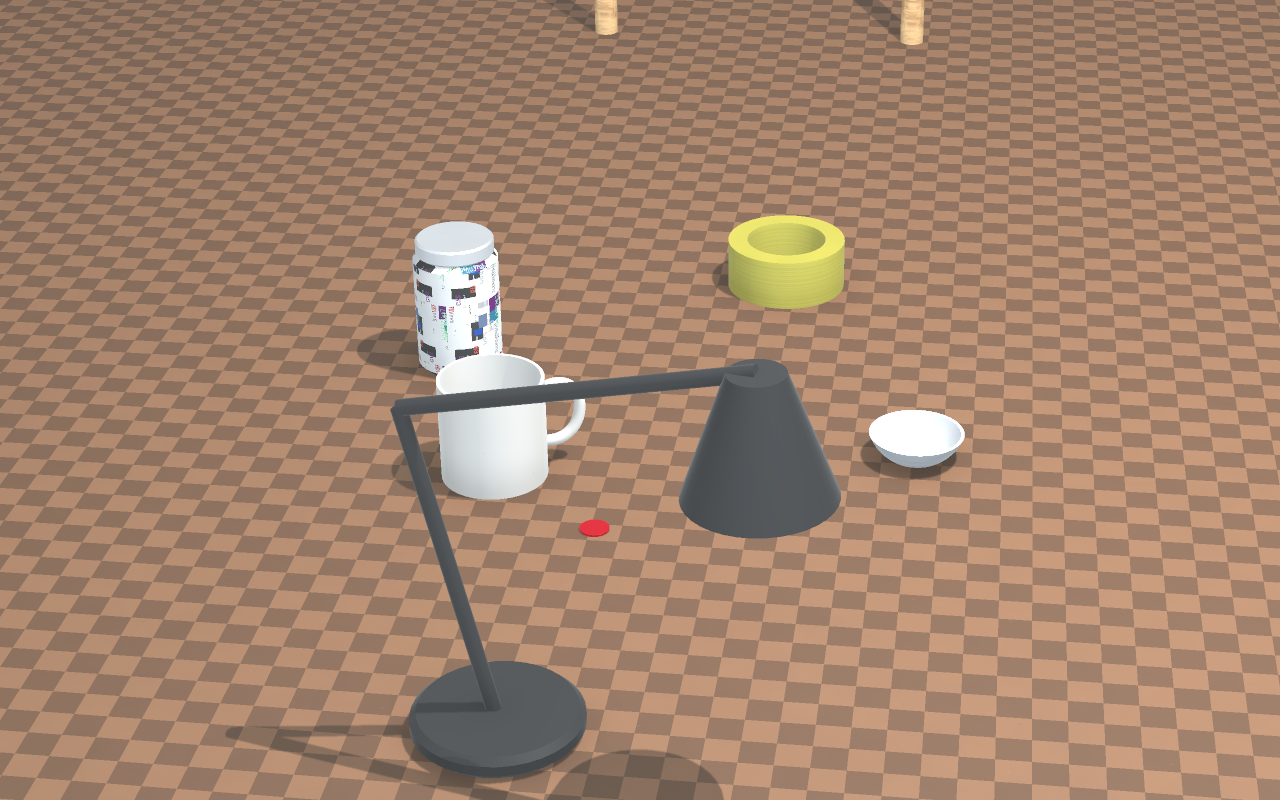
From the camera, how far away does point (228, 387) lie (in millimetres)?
2186

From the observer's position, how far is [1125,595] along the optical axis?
1.858m

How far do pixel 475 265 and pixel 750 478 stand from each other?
2.274 ft

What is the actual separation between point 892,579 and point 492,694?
0.359m

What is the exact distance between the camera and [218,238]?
97.47 inches

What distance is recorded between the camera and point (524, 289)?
2.357 meters

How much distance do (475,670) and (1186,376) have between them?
804mm

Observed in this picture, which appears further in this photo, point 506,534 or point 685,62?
point 685,62

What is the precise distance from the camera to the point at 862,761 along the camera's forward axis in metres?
1.678

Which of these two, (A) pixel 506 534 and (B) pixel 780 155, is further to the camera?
(B) pixel 780 155

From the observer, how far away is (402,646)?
1.814 metres

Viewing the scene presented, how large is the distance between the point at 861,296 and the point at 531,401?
814mm

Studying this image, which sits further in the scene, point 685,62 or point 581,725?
point 685,62

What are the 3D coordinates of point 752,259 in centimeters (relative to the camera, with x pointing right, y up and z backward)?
(10.8, 13.4, -229.7)

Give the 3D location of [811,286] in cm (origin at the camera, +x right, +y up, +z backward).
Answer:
(16.4, 10.9, -230.2)

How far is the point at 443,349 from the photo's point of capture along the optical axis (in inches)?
85.63

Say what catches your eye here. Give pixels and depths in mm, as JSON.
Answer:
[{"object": "coin", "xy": [594, 528], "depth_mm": 1955}]

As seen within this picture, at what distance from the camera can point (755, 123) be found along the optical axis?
8.954ft
